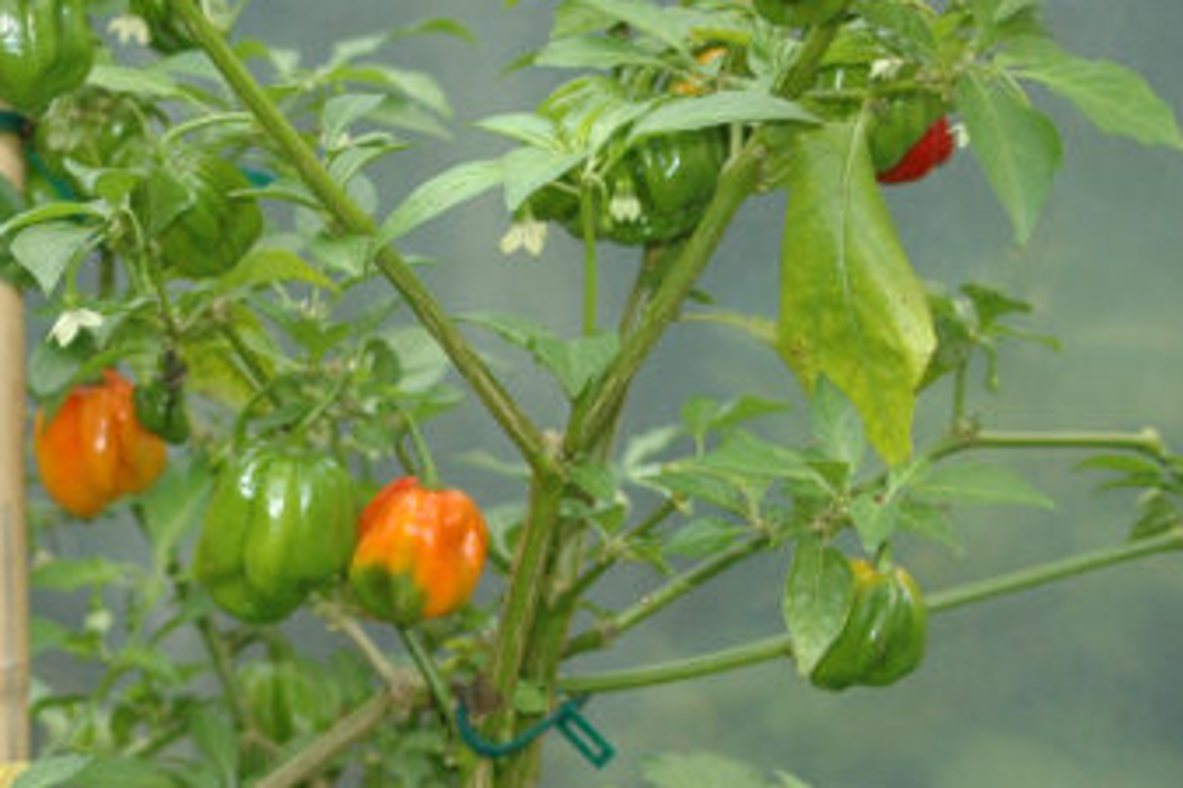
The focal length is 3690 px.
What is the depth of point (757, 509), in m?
1.015
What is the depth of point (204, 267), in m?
1.025
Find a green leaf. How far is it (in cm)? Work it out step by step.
Pixel: (852, 288)
Opposite edges: (817, 127), (890, 460)
Size in pixels = sqrt((890 - 817)**2 + (460 - 127)**2) = 341 px
Real size ~ 8.5 cm
Distance from the camera = focal length * real size / size in pixels = 3690 * 8.5 / 341 = 92.0 cm
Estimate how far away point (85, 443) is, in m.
1.136
